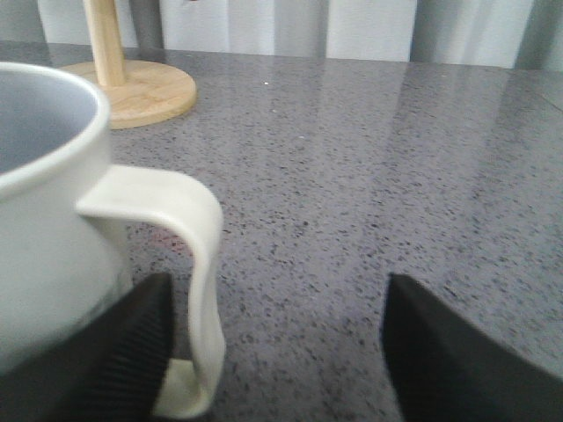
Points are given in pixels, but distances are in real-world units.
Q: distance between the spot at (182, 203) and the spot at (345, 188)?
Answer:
The distance is about 17.9 cm.
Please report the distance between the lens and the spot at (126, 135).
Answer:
Roughly 30.5 cm from the viewpoint.
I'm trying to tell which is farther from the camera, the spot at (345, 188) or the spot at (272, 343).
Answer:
My answer is the spot at (345, 188).
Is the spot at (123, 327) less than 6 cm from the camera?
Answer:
Nope
